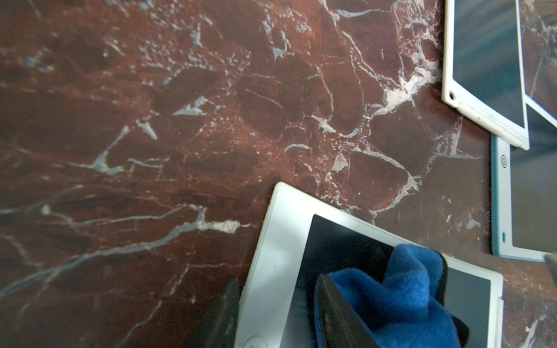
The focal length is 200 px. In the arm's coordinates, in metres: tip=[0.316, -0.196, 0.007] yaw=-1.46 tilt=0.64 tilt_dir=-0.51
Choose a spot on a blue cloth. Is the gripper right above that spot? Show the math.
Blue cloth: pixel (397, 308)
Going straight down, the gripper lands at: (271, 275)
Error right in the picture ≈ 0.046 m
Error up in the picture ≈ -0.006 m
Picture right, in the arm's axes = (cos(yaw), sin(yaw)) = (cos(-1.46), sin(-1.46)) = (0.111, -0.994)
Picture up, in the arm's axes = (-sin(yaw), cos(yaw)) = (0.994, 0.111)
Move = error right · picture right + error up · picture up = 0.046 · (0.111, -0.994) + (-0.006) · (0.994, 0.111) = (-0.001, -0.046) m
New position = tip + move = (0.316, -0.196) + (-0.001, -0.046) = (0.315, -0.242) m
Length of the move = √((-0.001)² + (-0.046)²) = 0.046 m
Lined up (within 0.02 m)? 0.046 ≥ 0.02, so no
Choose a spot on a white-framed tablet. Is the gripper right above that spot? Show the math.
White-framed tablet: pixel (308, 231)
Going straight down, the gripper lands at: (271, 275)
Error right in the picture ≈ 0.023 m
Error up in the picture ≈ 0.020 m
Picture right, in the arm's axes = (cos(yaw), sin(yaw)) = (cos(-1.46), sin(-1.46)) = (0.111, -0.994)
Picture up, in the arm's axes = (-sin(yaw), cos(yaw)) = (0.994, 0.111)
Move = error right · picture right + error up · picture up = 0.023 · (0.111, -0.994) + 0.020 · (0.994, 0.111) = (0.022, -0.021) m
New position = tip + move = (0.316, -0.196) + (0.022, -0.021) = (0.338, -0.217) m
Length of the move = √(0.022² + (-0.021)²) = 0.030 m
Lined up (within 0.02 m)? 0.030 ≥ 0.02, so no
